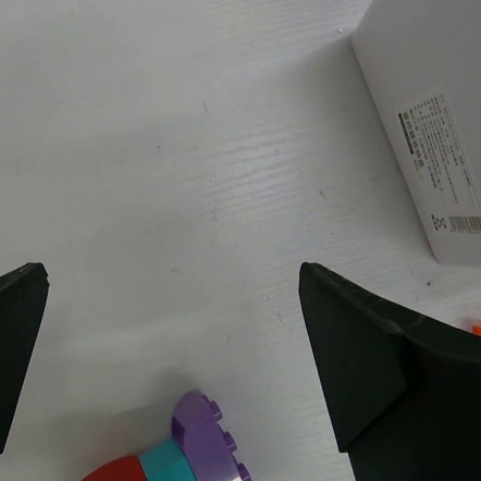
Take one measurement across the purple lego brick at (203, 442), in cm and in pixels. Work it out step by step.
Physical size ~ 2.3 cm
Endpoints: (184, 452), (228, 432)
Size in the image = sqrt((228 - 184)**2 + (452 - 432)**2) = 48 px
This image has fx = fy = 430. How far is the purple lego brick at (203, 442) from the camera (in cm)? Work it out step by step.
Depth = focal length * physical size / size in the image = 430 * 2.3 / 48 = 20.6 cm
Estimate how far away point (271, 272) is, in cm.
22.8
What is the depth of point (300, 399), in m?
0.222
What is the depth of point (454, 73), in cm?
16.3
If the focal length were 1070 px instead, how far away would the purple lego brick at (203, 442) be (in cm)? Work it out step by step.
Depth = focal length * physical size / size in the image = 1070 * 2.3 / 48 = 51.3 cm
